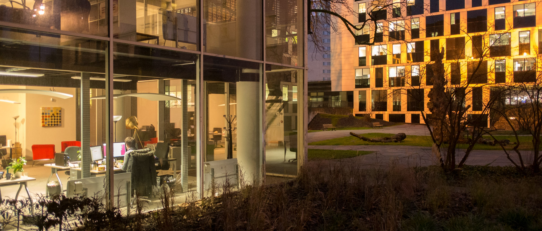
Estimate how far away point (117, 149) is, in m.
6.406
